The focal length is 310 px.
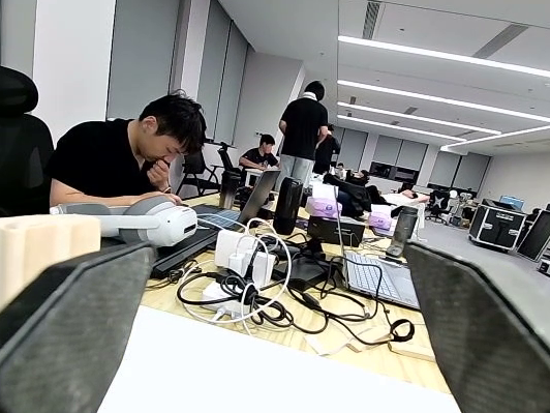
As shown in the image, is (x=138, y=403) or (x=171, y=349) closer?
(x=138, y=403)

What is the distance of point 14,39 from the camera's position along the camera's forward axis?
49.12 inches

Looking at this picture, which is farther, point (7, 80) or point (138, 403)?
point (7, 80)

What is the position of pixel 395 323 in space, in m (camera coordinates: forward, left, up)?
(0.585, -0.231, -0.224)

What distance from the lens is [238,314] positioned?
0.520 metres

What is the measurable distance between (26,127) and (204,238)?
815 mm

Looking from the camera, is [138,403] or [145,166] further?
[145,166]

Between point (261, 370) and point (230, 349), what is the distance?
5.5 cm

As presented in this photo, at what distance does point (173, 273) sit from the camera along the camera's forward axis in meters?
0.636

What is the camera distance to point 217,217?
3.803ft

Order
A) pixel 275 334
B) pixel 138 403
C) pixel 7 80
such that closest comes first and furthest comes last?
pixel 138 403 → pixel 275 334 → pixel 7 80

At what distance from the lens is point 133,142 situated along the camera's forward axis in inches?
43.69

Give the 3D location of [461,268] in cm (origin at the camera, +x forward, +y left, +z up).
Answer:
(7.1, -4.3, -1.4)

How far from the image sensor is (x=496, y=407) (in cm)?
5.7

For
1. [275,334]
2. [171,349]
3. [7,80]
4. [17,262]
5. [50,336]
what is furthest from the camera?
[7,80]

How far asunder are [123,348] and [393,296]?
765 mm

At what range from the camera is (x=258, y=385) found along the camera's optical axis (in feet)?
1.220

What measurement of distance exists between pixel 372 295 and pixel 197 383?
0.498 metres

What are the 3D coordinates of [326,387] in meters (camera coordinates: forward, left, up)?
(0.390, -0.066, -0.235)

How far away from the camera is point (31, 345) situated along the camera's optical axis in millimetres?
51

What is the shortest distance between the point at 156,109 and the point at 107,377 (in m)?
1.139

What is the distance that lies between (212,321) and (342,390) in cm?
22.0

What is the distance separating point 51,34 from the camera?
4.252 ft
